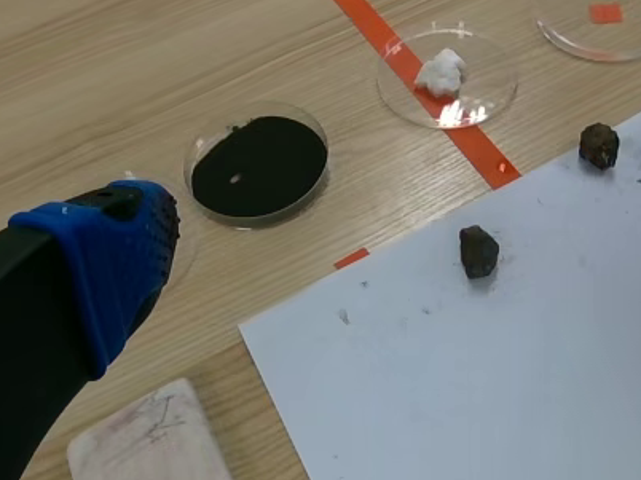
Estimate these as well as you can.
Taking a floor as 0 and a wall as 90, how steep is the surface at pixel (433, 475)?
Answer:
0 deg
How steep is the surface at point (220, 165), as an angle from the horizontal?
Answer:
2 deg
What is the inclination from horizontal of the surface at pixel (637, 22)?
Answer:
1 deg
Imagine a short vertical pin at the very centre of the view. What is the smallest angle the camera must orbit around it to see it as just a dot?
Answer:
31 deg
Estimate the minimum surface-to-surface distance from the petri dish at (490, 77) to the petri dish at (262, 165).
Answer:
4.8 cm
